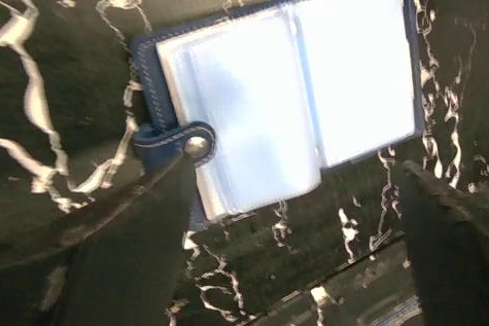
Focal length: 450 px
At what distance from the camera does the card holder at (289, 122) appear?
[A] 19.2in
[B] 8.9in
[B]
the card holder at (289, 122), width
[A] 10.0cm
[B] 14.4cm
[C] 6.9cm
[A]
